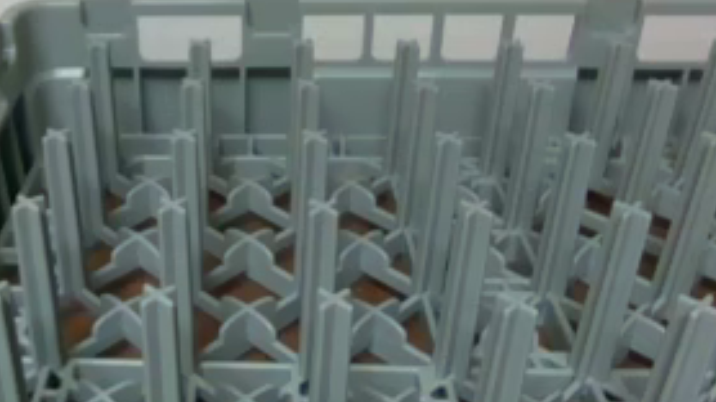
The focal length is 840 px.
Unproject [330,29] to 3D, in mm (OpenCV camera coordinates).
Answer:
(-18, -101, 499)

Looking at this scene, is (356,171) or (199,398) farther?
(356,171)

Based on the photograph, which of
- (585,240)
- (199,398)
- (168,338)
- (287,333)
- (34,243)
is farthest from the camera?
(585,240)

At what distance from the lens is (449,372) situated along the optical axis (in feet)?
1.109

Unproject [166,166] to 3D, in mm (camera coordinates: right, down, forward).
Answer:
(-108, -20, 461)

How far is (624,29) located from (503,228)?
0.136 m

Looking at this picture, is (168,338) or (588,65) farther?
(588,65)

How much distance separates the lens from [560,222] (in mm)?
378

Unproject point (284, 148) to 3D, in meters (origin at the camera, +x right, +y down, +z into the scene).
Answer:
(-0.044, -0.031, 0.491)

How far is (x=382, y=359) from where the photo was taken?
1.178ft

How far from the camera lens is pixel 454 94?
48.3 cm

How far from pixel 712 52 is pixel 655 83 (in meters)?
0.036

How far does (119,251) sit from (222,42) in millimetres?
157

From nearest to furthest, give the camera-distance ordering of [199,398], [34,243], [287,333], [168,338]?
[168,338], [34,243], [199,398], [287,333]

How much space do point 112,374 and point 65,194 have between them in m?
0.078

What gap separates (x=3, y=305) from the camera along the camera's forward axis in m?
0.241

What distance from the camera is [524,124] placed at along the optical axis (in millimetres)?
435

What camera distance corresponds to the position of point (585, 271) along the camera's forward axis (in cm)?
41.8

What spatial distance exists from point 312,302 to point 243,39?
0.693 feet

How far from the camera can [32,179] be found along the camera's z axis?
42.3 centimetres

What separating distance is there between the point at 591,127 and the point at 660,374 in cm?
23.4

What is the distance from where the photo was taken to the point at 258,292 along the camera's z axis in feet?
1.287

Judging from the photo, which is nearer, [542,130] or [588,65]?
[542,130]
